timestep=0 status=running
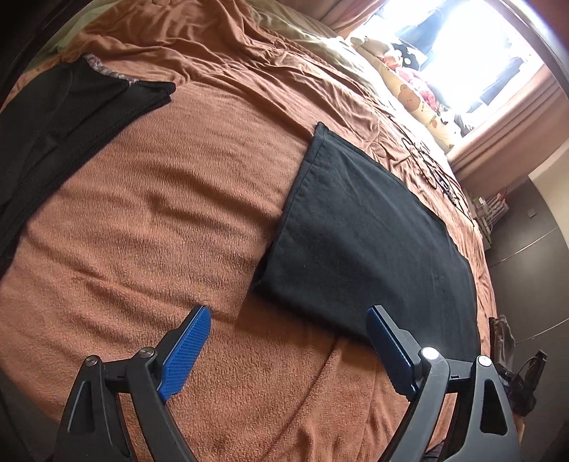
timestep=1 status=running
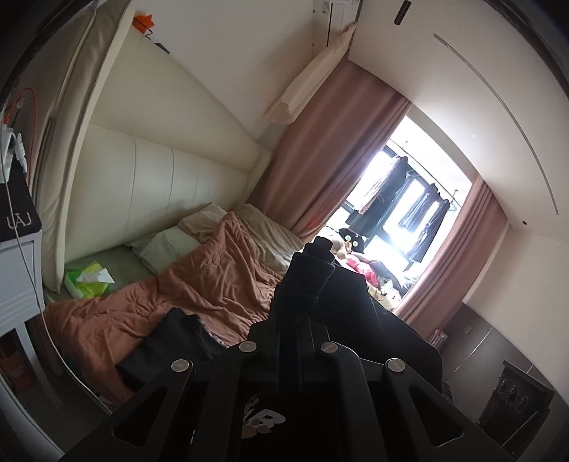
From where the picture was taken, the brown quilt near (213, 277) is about 77.6 cm away.
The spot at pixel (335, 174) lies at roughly 177.8 cm from the camera.
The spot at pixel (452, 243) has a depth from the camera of 170.8 cm.
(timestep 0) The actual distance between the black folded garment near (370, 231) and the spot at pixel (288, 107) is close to 28.3 cm.
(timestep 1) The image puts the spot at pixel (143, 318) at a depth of 49.2 cm.
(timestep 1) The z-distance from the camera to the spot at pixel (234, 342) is 67.1 cm.
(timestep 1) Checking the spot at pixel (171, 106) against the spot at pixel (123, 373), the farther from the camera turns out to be the spot at pixel (171, 106).
